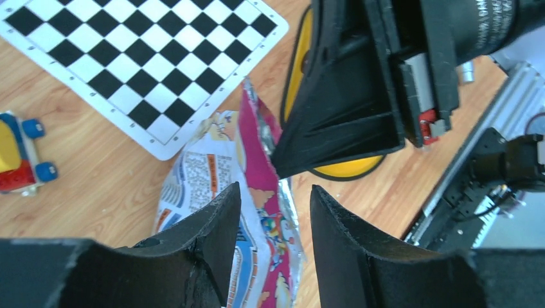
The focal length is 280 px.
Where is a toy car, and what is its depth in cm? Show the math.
Pixel: (25, 173)
Edges: (28, 119), (28, 195)
Span in the image = 195 - 119 = 76 px
Real span ≈ 10.3 cm
Distance = focal length × real span / span in the image = 280 × 10.3 / 76 = 37.9 cm
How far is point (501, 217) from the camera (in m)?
0.548
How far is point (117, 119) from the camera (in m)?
0.422
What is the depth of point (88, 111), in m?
0.415
